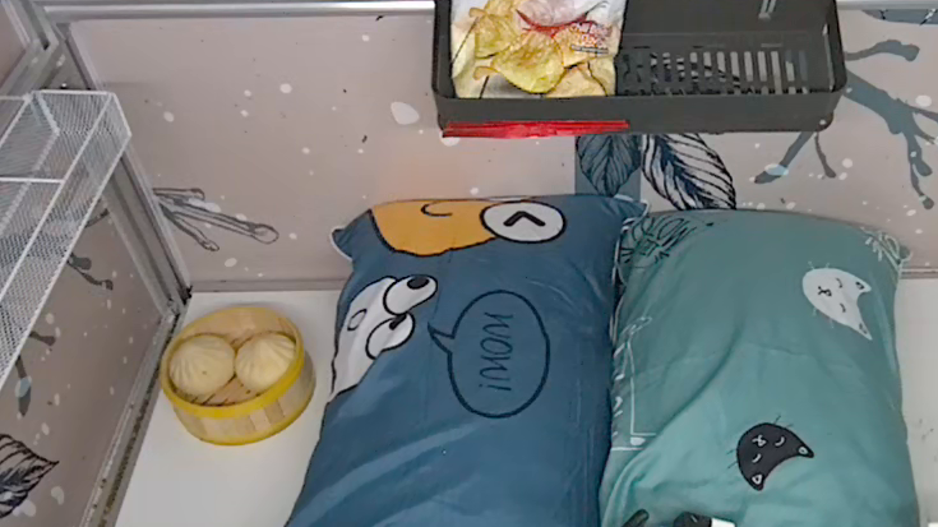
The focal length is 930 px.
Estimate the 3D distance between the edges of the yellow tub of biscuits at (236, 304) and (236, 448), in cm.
18.5
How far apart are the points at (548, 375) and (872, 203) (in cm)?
53.4
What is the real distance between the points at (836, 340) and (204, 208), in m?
0.80
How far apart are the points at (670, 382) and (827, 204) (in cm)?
41.8
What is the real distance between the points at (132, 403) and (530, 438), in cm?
58.3
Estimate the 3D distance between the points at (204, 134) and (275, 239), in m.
0.17
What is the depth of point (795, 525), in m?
0.84
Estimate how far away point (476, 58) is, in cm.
90.6
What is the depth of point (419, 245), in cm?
105.6
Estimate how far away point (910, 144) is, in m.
1.14
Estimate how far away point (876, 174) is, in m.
1.16
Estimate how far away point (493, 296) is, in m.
1.01
